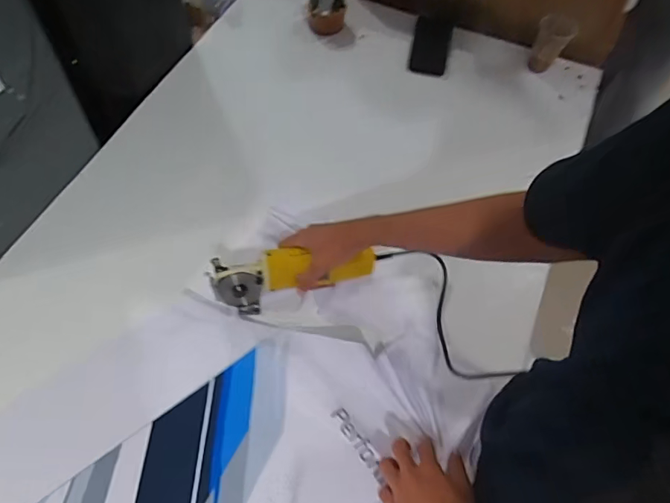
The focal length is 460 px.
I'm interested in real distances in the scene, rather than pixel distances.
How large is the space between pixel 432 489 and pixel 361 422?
13.5cm

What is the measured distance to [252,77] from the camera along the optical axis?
3.078 feet

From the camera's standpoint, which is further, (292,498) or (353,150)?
(353,150)

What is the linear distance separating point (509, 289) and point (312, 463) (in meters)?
0.375

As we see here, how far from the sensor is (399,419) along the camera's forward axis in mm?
631

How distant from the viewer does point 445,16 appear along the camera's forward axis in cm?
95.0

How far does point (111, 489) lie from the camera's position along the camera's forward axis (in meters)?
0.560

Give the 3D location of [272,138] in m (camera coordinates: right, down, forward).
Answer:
(-0.135, -0.240, 0.997)

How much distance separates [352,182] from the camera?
1.070m

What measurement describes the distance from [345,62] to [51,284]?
711 millimetres

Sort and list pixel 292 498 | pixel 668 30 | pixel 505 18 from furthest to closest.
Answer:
pixel 668 30 → pixel 505 18 → pixel 292 498

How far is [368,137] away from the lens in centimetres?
105.1

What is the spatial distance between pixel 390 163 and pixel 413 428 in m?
0.631

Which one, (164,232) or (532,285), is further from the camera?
(164,232)

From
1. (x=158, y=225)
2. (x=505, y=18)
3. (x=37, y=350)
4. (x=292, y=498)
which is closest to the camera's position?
(x=292, y=498)

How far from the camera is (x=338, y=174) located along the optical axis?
1.064 meters

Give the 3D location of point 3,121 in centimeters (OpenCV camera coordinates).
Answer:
(-47.3, -18.5, 63.1)

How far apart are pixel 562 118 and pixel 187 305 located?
0.809 meters

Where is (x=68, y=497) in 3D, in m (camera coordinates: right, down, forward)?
(-0.336, 0.309, 0.542)

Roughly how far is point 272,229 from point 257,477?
1.214 ft

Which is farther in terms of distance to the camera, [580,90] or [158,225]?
[580,90]

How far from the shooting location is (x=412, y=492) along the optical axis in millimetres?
514

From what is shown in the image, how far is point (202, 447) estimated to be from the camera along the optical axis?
588 mm
